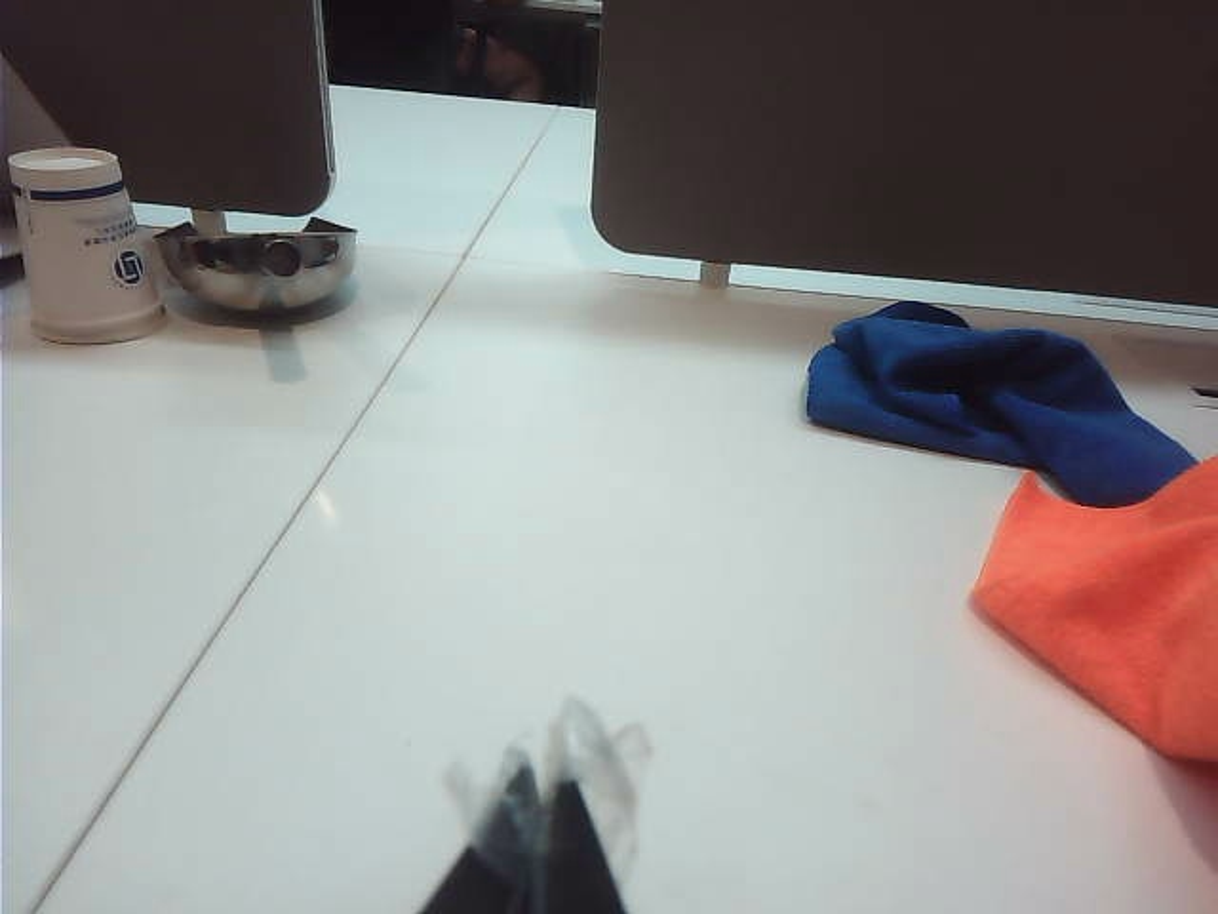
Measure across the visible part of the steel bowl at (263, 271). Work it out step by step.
True size ~ 4.7 cm
Edges: (255, 233), (259, 310)
Size in the image = sqrt((259 - 255)**2 + (310 - 233)**2) = 77 px
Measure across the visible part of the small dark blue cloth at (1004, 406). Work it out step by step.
True size ~ 7.7 cm
Edges: (989, 457), (1027, 330)
Size in the image = sqrt((1027 - 989)**2 + (457 - 330)**2) = 133 px
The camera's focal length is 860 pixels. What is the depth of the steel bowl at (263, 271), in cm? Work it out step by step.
Depth = focal length * true size / size in the image = 860 * 4.7 / 77 = 52.5 cm
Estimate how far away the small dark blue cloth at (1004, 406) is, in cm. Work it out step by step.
Depth = focal length * true size / size in the image = 860 * 7.7 / 133 = 49.8 cm
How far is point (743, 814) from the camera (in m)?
0.267
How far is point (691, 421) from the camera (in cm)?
48.7
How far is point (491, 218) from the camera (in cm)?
79.7
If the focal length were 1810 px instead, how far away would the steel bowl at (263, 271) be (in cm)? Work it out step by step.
Depth = focal length * true size / size in the image = 1810 * 4.7 / 77 = 110.5 cm
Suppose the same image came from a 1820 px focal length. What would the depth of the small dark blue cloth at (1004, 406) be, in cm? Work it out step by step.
Depth = focal length * true size / size in the image = 1820 * 7.7 / 133 = 105.4 cm
